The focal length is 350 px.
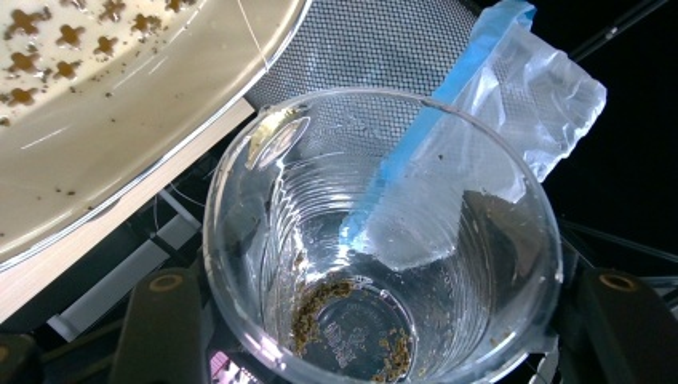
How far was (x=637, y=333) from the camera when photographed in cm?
5.2

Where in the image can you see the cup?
(384, 240)

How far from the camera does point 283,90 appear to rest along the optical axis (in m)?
0.289

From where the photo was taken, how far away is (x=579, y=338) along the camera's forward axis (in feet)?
0.207

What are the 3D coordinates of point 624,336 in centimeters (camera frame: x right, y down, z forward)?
(4.2, 2.1, 5.1)

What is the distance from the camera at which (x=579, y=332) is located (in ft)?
0.207

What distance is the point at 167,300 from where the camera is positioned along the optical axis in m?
0.059

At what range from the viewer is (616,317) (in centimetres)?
5.4

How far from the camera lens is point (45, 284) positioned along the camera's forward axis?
318mm

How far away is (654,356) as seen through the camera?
49 millimetres
